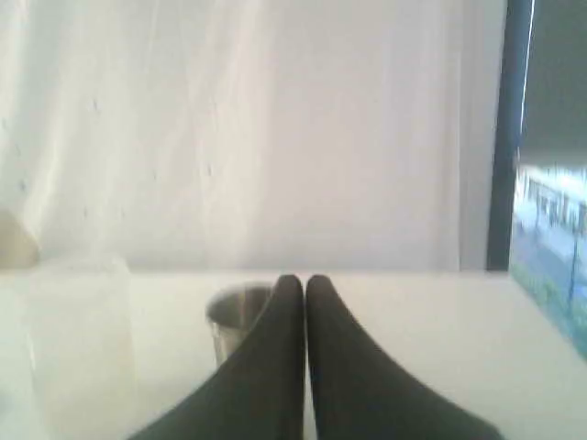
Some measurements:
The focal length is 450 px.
> Is the target, the frosted cup seen at column 77, row 338, left or right of where the fingers are?
Looks like left.
> What is the remaining forward travel for the fingers to reach the frosted cup seen at column 77, row 338? A rough figure will do.
25cm or so.
> Robot, how far up or down in your own frame do you need to shift to line up with the frosted cup seen at column 77, row 338? A rough figure will do.
You need 19cm down.
